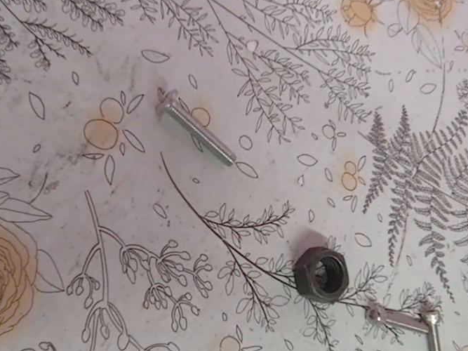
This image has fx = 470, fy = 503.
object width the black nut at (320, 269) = 24 mm
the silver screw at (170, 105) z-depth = 191 mm
